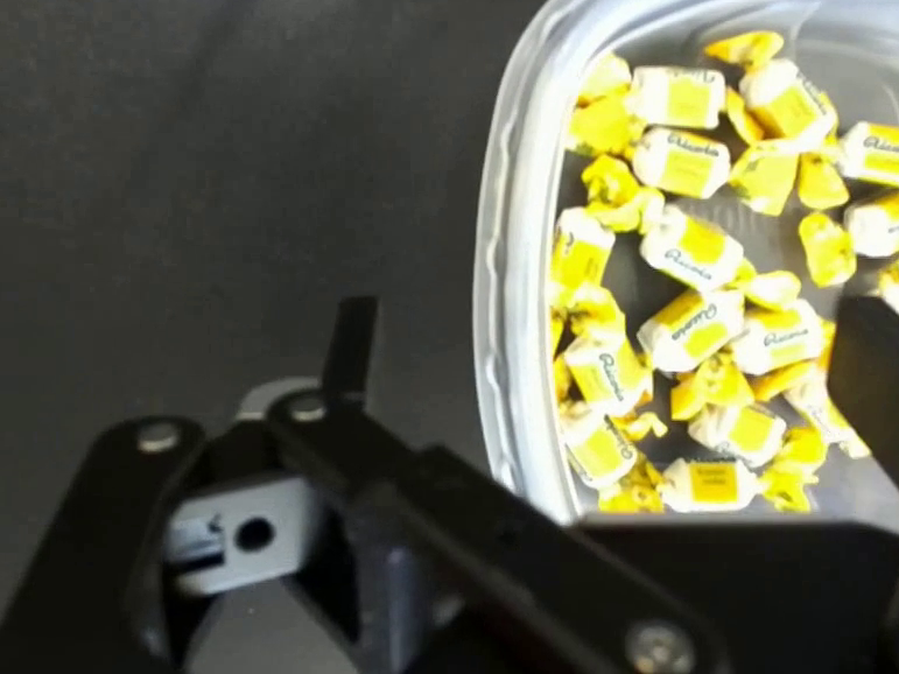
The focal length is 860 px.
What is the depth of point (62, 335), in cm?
20.8
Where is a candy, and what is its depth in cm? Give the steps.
Position in the image: (683, 165)
Edges: (632, 149), (728, 175)
Span in pixels = √((728 - 632)² + (175 - 149)²) = 99 px
Physical span ≈ 2.5 cm
Depth = focal length × physical span / span in pixels = 860 × 2.5 / 99 = 21.7 cm
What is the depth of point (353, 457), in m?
0.104
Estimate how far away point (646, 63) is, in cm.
21.4
